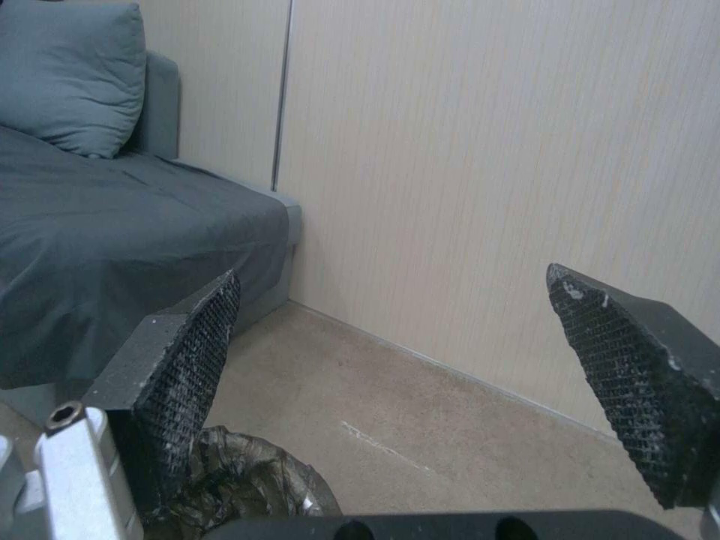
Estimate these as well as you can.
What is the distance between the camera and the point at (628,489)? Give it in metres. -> Around 0.927 m.
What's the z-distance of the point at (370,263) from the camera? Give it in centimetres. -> Depth: 128.5 cm.
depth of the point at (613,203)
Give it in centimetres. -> The point at (613,203) sits about 96.2 cm away.
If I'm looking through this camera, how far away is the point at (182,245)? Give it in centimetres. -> That's 80.8 cm.
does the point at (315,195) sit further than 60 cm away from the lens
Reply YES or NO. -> YES.
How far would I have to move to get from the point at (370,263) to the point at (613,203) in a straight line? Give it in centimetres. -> The distance is about 72.6 cm.
